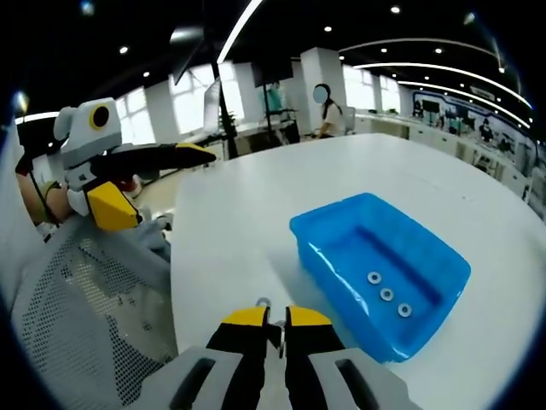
Is point (328,254) or point (329,159) the nearer one? Answer: point (328,254)
Let me check the distance from point (351,87) to point (150,192). Answer in millimeters. Leave out the unit. Answer: 5838
What's the 3D distance point (182,98) to the washer at pixel (263,301)? Answer in millimeters. Leave out the unit. Answer: 4479
At which pixel can you see any container, and how far away, in millimeters? Answer: (384,283), 156 mm
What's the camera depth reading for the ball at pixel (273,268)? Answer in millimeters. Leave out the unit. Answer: not in this picture
